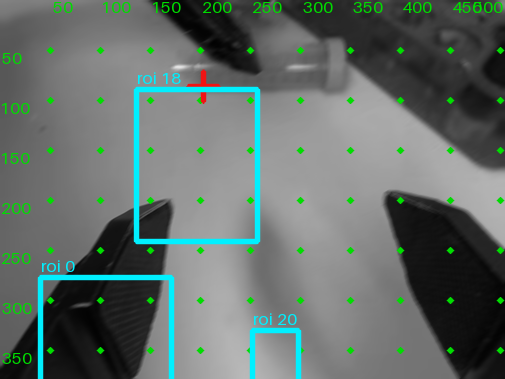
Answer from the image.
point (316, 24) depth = 0.258m
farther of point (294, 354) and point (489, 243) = point (294, 354)
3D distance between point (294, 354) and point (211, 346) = 0.036m
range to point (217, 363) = 0.131m
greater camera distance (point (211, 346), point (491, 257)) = point (211, 346)
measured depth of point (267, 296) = 0.149m
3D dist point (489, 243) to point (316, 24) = 0.245m
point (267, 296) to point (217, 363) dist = 0.036m
